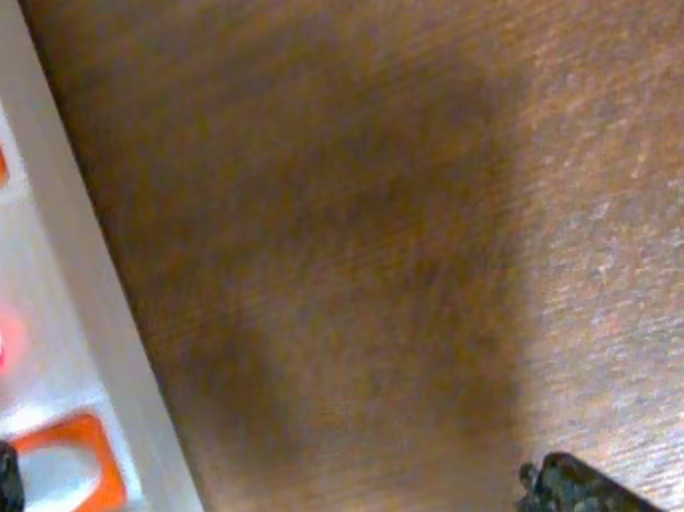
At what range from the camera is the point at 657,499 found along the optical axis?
0.357 feet

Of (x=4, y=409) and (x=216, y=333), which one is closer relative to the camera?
(x=4, y=409)

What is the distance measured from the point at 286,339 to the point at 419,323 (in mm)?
24

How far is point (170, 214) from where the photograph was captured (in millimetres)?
116

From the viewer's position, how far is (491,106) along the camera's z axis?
107mm

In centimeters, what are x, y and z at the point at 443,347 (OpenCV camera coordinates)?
(1.7, 1.5, 11.2)

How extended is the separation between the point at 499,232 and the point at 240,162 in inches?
1.80

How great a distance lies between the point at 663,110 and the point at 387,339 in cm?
5.6

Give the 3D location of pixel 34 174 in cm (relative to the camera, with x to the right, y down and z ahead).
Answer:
(-5.0, -1.3, 10.0)

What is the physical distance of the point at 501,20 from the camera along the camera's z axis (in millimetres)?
106

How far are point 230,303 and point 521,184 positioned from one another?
5.4cm

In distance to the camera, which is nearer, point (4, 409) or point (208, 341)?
point (4, 409)

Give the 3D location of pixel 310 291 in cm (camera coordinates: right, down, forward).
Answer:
(-0.6, 0.6, 11.4)

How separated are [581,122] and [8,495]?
0.10 metres

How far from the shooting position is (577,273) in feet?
0.35

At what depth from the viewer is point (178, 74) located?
11.4 centimetres

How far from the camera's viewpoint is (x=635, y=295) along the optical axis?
10.7cm

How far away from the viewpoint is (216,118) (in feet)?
0.37

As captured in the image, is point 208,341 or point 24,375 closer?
point 24,375

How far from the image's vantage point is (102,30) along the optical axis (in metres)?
0.12
